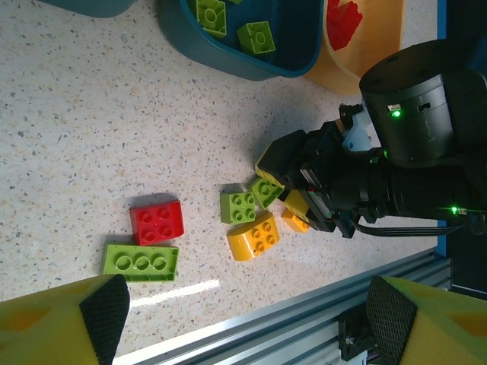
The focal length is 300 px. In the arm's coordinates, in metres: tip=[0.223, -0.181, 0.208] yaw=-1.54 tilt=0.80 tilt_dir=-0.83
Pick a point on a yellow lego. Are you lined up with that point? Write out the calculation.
Yellow lego: at (254, 237)
Where the gripper would land if lowered vertically: (105, 224)
Error right in the image ≈ 0.143 m
Error up in the image ≈ -0.021 m
Image right, in the arm's axes = (cos(yaw), sin(yaw)) = (cos(-1.54), sin(-1.54)) = (0.031, -1.000)
Image up, in the arm's axes = (-sin(yaw), cos(yaw)) = (1.000, 0.031)
Move = error right * image right + error up * image up = 0.143 * (0.031, -1.000) + (-0.021) * (1.000, 0.031) = (-0.017, -0.144) m
New position = tip + move = (0.223, -0.181) + (-0.017, -0.144) = (0.206, -0.325) m
Length of the move = sqrt((-0.017)^2 + (-0.144)^2) = 0.145 m
Lined up (within 0.02 m)? 0.145 >= 0.02, so no
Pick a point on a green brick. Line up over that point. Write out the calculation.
Green brick: at (139, 262)
Where the gripper would land if lowered vertically: (105, 224)
Error right in the image ≈ 0.027 m
Error up in the image ≈ -0.035 m
Image right, in the arm's axes = (cos(yaw), sin(yaw)) = (cos(-1.54), sin(-1.54)) = (0.031, -1.000)
Image up, in the arm's axes = (-sin(yaw), cos(yaw)) = (1.000, 0.031)
Move = error right * image right + error up * image up = 0.027 * (0.031, -1.000) + (-0.035) * (1.000, 0.031) = (-0.034, -0.028) m
New position = tip + move = (0.223, -0.181) + (-0.034, -0.028) = (0.189, -0.209) m
Length of the move = sqrt((-0.034)^2 + (-0.028)^2) = 0.044 m
Lined up before the move (within 0.02 m)? 0.044 >= 0.02, so no
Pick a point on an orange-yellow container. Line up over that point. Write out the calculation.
Orange-yellow container: at (338, 70)
Where the gripper would land if lowered vertically: (105, 224)
Error right in the image ≈ 0.231 m
Error up in the image ≈ 0.166 m
Image right, in the arm's axes = (cos(yaw), sin(yaw)) = (cos(-1.54), sin(-1.54)) = (0.031, -1.000)
Image up, in the arm's axes = (-sin(yaw), cos(yaw)) = (1.000, 0.031)
Move = error right * image right + error up * image up = 0.231 * (0.031, -1.000) + 0.166 * (1.000, 0.031) = (0.173, -0.226) m
New position = tip + move = (0.223, -0.181) + (0.173, -0.226) = (0.396, -0.407) m
Length of the move = sqrt(0.173^2 + (-0.226)^2) = 0.285 m
Lined up before the move (within 0.02 m)? 0.285 >= 0.02, so no
